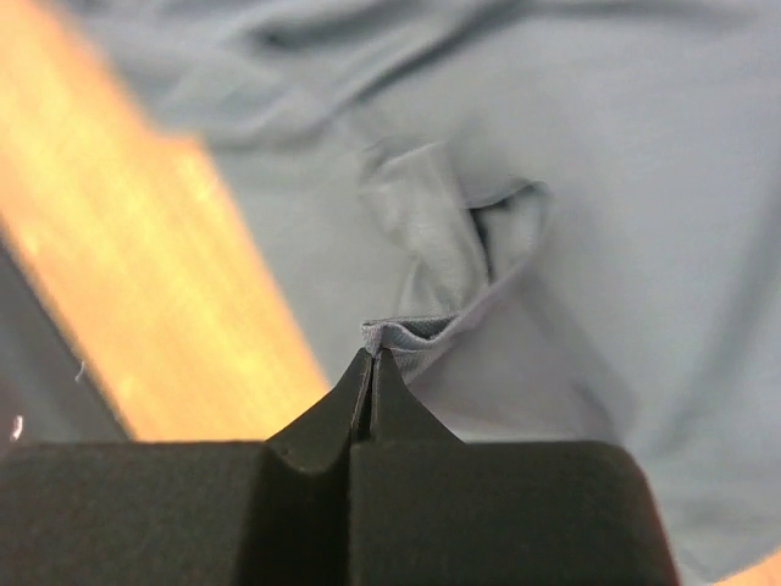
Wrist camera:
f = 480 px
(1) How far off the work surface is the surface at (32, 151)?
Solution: 0 cm
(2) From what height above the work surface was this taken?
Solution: 23 cm
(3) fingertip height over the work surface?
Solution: 10 cm
